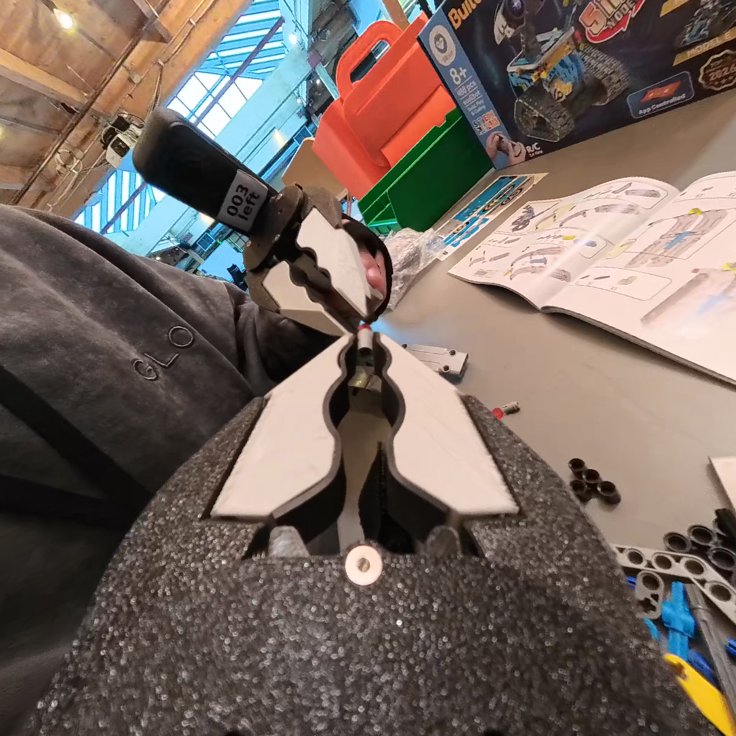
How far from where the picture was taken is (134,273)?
1.060 feet

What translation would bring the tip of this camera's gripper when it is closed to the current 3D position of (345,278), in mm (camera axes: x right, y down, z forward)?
(-12, -34, 16)

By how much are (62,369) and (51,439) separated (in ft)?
0.163

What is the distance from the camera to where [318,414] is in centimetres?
8.8

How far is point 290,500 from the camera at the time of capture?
6.6 cm

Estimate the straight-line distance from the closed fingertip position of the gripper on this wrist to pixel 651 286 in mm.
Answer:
177

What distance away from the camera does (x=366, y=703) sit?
38 mm

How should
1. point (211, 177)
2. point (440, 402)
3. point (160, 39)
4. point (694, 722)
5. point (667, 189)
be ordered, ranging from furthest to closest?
1. point (160, 39)
2. point (667, 189)
3. point (211, 177)
4. point (440, 402)
5. point (694, 722)

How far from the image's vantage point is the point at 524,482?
0.069 meters

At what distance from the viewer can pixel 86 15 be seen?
3133 mm

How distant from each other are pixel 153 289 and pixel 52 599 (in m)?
0.273

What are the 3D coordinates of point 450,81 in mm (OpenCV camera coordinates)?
(121, -424, 456)

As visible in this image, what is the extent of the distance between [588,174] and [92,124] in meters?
5.793

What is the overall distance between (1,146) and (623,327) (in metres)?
5.800

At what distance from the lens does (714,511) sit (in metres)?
0.119

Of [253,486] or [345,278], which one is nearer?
[253,486]

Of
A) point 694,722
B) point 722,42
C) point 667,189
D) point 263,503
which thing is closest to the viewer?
point 694,722

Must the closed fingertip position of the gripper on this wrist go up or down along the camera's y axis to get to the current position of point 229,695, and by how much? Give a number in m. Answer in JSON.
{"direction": "down", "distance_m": 0.056}

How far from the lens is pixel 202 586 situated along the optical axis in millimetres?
49

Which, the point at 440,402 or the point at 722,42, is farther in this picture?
the point at 722,42

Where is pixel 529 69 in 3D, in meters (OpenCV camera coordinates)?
(0.193, -0.357, 0.370)

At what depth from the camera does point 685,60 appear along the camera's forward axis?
277 mm

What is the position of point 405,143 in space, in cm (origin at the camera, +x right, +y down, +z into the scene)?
(8.6, -51.4, 70.7)

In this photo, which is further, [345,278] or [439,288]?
[439,288]

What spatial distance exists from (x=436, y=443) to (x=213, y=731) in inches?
2.38

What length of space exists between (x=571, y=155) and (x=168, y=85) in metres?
5.677

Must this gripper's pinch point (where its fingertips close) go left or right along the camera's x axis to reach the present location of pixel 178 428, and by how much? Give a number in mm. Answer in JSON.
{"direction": "left", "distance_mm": 165}
